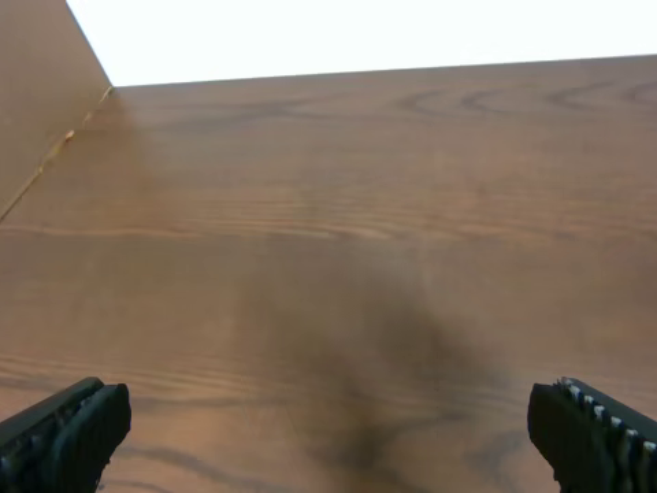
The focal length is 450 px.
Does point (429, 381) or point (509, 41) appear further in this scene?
point (509, 41)

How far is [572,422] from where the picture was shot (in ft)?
0.270

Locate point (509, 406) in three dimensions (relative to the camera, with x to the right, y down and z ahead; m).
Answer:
(0.142, 0.125, 0.344)

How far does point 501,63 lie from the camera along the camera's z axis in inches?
25.88

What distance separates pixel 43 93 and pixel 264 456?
0.613m

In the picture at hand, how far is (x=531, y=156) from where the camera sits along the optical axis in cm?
52.0

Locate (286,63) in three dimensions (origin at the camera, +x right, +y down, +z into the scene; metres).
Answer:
(-0.067, -0.292, 0.709)

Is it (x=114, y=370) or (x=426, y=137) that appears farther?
(x=426, y=137)

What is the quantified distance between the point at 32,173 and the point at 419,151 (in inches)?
21.51

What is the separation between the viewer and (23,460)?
0.067 meters

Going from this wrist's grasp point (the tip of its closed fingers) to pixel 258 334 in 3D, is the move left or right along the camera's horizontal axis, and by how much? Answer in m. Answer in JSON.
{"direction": "left", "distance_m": 0.066}

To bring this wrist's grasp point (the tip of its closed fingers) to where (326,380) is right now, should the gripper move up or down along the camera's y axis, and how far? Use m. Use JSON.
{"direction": "down", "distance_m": 0.080}

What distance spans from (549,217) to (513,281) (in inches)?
3.73

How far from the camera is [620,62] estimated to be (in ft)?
2.017

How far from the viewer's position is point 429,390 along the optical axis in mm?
361

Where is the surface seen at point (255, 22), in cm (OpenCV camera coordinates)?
(-11.0, -33.6, 66.6)

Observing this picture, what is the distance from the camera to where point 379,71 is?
0.691 meters

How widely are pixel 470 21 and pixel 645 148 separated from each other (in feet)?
0.949

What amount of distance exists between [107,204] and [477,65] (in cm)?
56.3

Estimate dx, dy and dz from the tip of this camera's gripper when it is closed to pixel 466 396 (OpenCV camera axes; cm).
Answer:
(11.0, 8.6, 25.9)

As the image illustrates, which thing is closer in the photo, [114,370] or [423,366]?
[423,366]

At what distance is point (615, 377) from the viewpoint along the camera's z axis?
34.6 cm

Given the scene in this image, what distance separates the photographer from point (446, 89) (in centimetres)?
63.4

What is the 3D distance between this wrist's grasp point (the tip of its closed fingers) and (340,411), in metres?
0.285

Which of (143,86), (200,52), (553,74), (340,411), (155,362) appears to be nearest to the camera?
(340,411)

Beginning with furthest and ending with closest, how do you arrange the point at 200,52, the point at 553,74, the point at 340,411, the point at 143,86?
1. the point at 143,86
2. the point at 200,52
3. the point at 553,74
4. the point at 340,411

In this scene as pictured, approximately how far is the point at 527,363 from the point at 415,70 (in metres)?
0.484
